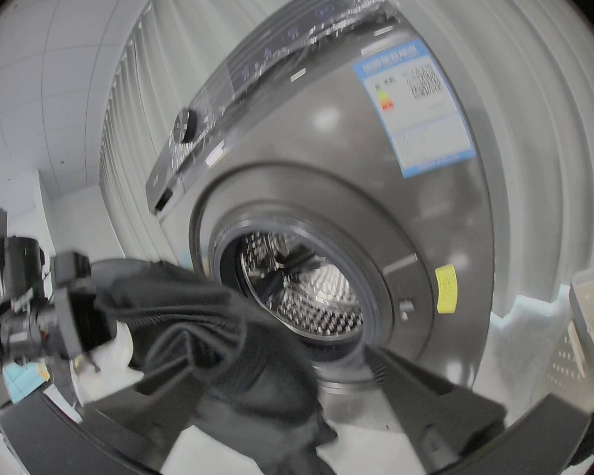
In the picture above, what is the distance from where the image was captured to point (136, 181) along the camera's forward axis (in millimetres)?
1324

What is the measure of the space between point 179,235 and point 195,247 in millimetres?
52

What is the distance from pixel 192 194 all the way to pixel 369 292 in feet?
1.03

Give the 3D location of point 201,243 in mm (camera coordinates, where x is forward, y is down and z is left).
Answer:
(351, 11, 196)

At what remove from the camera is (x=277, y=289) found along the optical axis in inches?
24.16

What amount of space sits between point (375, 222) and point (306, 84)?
14.9 centimetres

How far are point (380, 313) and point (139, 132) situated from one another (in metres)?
1.83

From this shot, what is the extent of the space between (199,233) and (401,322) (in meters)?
0.37

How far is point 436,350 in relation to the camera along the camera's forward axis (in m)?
0.18

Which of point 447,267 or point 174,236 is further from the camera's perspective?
point 174,236

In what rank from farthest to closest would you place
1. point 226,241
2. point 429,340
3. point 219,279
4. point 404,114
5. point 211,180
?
point 219,279
point 226,241
point 211,180
point 429,340
point 404,114

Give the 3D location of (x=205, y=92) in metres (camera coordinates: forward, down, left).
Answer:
(0.207, -0.210, 0.127)

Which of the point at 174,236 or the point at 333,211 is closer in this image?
the point at 333,211

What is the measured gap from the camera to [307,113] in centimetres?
16.0

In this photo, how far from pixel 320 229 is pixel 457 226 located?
140mm

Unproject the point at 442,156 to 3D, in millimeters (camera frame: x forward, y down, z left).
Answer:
(122, -68, -118)

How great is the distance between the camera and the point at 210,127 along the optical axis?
0.21 metres

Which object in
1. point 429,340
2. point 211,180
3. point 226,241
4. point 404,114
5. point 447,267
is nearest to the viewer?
point 404,114

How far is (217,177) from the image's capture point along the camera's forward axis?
9.71 inches

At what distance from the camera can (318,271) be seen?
1.983 ft

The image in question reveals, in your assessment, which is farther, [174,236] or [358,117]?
[174,236]

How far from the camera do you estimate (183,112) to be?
22.2cm

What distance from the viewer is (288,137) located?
0.585 feet
